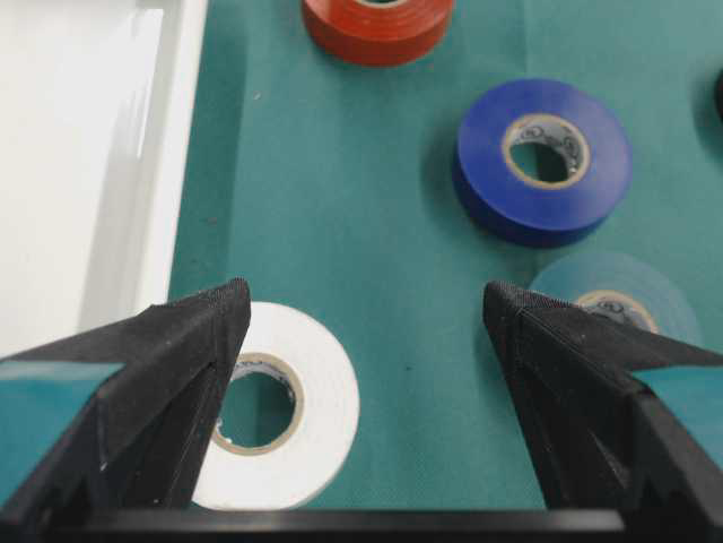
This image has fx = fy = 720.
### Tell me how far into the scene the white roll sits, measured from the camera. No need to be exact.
25 centimetres

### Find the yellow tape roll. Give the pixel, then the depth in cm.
No yellow tape roll visible

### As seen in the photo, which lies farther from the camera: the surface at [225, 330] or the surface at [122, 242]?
The surface at [122, 242]

